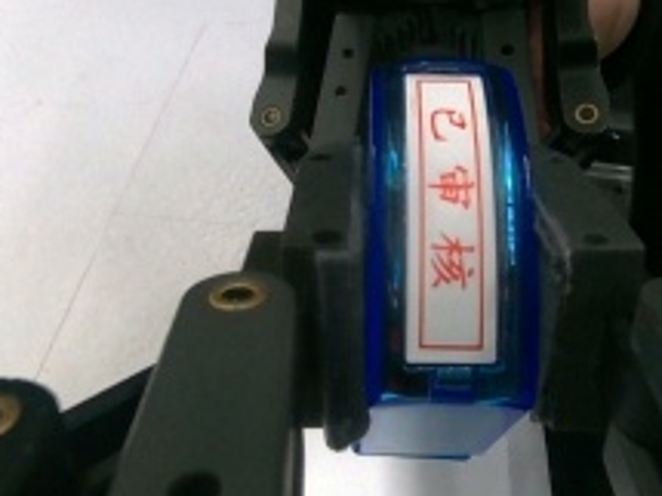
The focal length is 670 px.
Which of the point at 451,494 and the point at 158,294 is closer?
the point at 451,494

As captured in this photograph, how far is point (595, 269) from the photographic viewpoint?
0.09 m

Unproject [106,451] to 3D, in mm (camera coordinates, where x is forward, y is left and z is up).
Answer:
(79, 26, -24)

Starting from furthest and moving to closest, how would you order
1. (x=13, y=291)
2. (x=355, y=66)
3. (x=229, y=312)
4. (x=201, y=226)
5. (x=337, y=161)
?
(x=201, y=226) → (x=13, y=291) → (x=355, y=66) → (x=337, y=161) → (x=229, y=312)

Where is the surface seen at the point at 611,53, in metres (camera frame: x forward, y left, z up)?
(0.217, -0.094, 0.065)

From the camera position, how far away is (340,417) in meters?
0.10

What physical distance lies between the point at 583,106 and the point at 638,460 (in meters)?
0.09

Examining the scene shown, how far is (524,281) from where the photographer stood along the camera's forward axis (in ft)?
0.33

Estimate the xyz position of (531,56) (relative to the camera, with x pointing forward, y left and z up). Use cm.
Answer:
(15.2, -4.6, 4.4)

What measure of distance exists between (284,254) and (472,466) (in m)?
0.18

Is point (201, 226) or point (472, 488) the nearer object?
point (472, 488)

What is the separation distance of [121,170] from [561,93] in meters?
0.26

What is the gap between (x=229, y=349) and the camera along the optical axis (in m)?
0.07

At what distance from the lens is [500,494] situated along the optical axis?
0.24 meters

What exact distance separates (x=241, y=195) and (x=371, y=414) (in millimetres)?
251

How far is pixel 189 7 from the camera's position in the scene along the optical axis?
475 mm

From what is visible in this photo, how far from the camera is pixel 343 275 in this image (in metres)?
0.09

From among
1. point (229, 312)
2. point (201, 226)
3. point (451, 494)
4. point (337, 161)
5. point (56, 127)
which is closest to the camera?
point (229, 312)

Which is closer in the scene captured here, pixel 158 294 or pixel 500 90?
pixel 500 90

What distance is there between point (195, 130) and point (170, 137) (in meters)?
0.01

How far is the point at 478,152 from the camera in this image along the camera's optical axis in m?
0.11

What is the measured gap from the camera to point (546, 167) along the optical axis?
11.0 cm
